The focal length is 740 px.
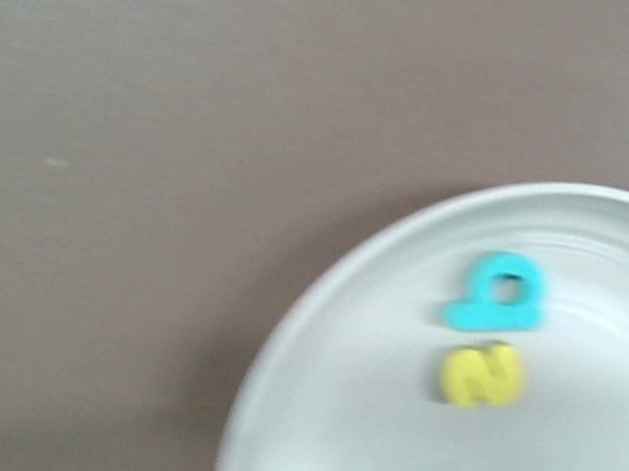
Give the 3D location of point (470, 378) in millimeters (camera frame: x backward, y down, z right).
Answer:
(-234, 46, 50)

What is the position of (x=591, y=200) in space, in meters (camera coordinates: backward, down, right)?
(-0.218, -0.011, 0.084)

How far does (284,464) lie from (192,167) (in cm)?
9.5

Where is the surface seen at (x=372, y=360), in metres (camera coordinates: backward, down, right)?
(-0.232, 0.040, 0.019)

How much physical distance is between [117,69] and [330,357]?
105mm

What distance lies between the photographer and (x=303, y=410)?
229mm

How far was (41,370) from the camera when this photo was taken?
235mm

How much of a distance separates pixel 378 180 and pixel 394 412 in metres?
0.074

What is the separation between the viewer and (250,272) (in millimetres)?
235

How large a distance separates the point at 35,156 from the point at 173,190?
0.040m

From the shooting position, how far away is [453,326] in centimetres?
23.2

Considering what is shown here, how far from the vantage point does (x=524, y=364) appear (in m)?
0.237

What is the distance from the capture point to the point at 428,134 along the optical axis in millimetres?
235

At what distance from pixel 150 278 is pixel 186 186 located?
3.0 centimetres

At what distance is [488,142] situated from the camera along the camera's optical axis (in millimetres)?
236

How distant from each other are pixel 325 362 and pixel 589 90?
0.123m

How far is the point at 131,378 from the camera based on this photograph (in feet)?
0.775

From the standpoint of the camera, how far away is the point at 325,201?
235 mm
